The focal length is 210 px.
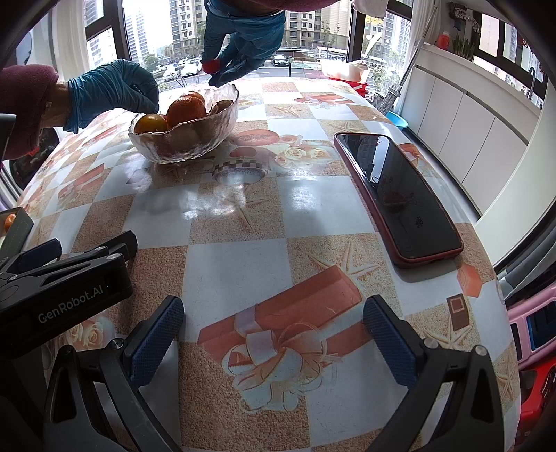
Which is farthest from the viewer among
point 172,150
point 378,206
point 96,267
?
point 172,150

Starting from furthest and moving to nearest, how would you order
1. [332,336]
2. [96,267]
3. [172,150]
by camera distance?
[172,150]
[332,336]
[96,267]

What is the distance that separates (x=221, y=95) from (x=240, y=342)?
0.816 ft

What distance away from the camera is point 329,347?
0.099m

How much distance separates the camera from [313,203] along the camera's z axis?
0.158 m

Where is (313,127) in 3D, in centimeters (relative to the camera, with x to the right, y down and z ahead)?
(5.1, -13.6, 23.5)

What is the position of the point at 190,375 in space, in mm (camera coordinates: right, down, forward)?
(-43, 72, 89)

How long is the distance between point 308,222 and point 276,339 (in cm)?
8.1

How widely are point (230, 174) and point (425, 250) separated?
168 mm

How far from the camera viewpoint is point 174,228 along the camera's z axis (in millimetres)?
145

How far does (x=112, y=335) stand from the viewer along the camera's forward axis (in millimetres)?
97

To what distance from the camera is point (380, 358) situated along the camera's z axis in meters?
0.093

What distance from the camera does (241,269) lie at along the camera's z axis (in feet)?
0.415

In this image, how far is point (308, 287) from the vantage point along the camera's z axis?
0.120 m

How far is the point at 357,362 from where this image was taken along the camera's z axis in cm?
9.3

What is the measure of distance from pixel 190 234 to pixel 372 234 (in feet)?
0.423

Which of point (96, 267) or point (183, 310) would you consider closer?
point (96, 267)

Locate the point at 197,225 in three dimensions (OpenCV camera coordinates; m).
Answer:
(-0.054, -0.009, 0.147)

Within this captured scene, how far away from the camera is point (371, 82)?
138.3 centimetres

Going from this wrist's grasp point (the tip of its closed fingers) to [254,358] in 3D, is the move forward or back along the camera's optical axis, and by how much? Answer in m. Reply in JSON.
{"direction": "back", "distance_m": 0.033}

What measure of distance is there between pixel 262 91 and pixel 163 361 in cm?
40.4

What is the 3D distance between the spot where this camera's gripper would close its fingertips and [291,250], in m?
0.031

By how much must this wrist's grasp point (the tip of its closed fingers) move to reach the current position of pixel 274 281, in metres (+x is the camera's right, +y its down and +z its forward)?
(0.000, -0.011, -0.007)

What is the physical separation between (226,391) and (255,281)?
6.5 centimetres

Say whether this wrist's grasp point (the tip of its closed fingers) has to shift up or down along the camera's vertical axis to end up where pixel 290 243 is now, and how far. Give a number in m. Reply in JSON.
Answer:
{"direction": "up", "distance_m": 0.033}

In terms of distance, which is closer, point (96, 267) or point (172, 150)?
point (96, 267)

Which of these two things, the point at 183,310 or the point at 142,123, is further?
the point at 142,123
